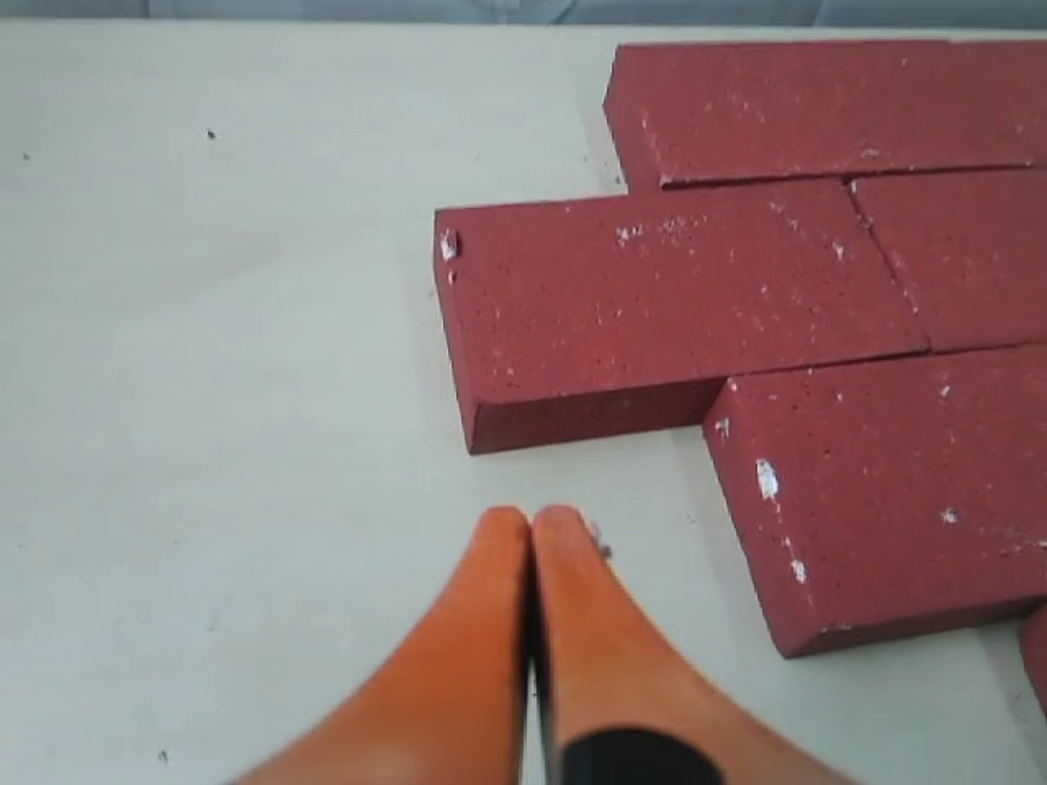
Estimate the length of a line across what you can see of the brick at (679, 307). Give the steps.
Real size ≈ 12.7 cm
Opposite edges: (665, 195), (695, 422)
Apparent size = √((695 - 665)² + (422 - 195)²) = 229 px
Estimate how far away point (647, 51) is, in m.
0.517
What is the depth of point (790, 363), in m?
0.396
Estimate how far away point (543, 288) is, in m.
0.406
